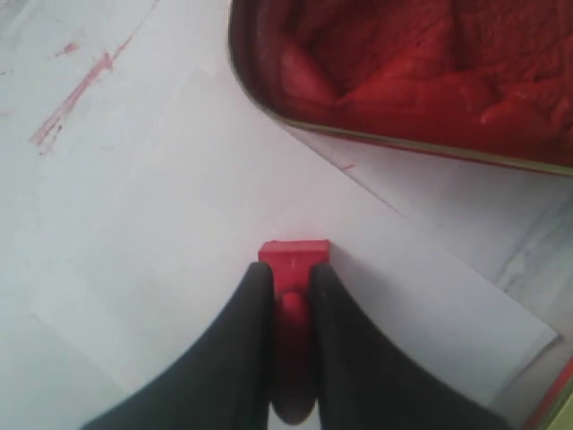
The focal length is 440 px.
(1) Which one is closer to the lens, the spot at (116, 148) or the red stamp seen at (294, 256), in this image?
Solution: The red stamp seen at (294, 256)
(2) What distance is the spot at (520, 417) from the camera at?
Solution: ~5.4 inches
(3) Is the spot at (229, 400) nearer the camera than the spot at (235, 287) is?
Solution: Yes
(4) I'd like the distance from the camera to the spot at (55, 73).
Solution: ~5.6 inches
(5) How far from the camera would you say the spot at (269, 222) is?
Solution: ~5.5 inches
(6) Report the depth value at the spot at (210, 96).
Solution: ~5.4 inches
